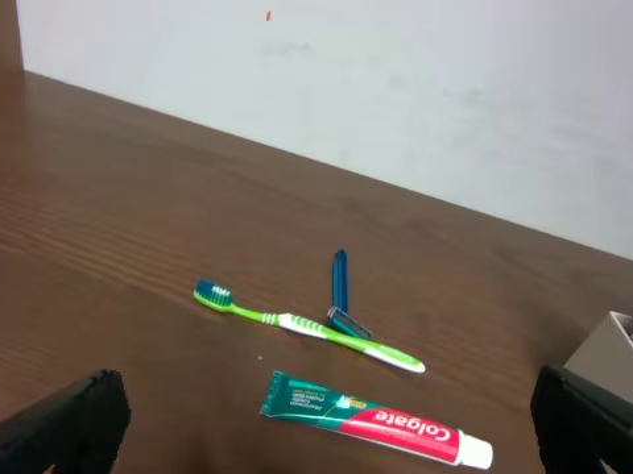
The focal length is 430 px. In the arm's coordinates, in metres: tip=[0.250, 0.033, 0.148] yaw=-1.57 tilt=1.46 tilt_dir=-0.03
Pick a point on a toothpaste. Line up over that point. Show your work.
Toothpaste: at (300, 402)
Spot straight below the gripper: below the image
Offset right in the image ≈ 0.029 m
Offset up in the image ≈ 0.109 m
Image right, in the arm's axes = (cos(yaw), sin(yaw)) = (cos(-1.57), sin(-1.57)) = (0.001, -1.000)
Image up, in the arm's axes = (-sin(yaw), cos(yaw)) = (1.000, 0.001)
Move = offset right × image right + offset up × image up = 0.029 × (0.001, -1.000) + 0.109 × (1.000, 0.001) = (0.109, -0.029) m
Target = tip + move = (0.250, 0.033) + (0.109, -0.029) = (0.359, 0.004) m
Distance to move = √(0.109² + (-0.029)²) = 0.113 m
Lined up before the move (within 0.02 m)? 0.113 ≥ 0.02, so no
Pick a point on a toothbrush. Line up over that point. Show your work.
Toothbrush: at (212, 295)
Spot straight below the gripper: below the image
Offset right in the image ≈ -0.043 m
Offset up in the image ≈ 0.191 m
Image right, in the arm's axes = (cos(yaw), sin(yaw)) = (cos(-1.57), sin(-1.57)) = (0.001, -1.000)
Image up, in the arm's axes = (-sin(yaw), cos(yaw)) = (1.000, 0.001)
Move = offset right × image right + offset up × image up = -0.043 × (0.001, -1.000) + 0.191 × (1.000, 0.001) = (0.191, 0.043) m
Target = tip + move = (0.250, 0.033) + (0.191, 0.043) = (0.441, 0.076) m
Distance to move = √(0.191² + 0.043²) = 0.196 m
Lined up before the move (within 0.02 m)? 0.196 ≥ 0.02, so no
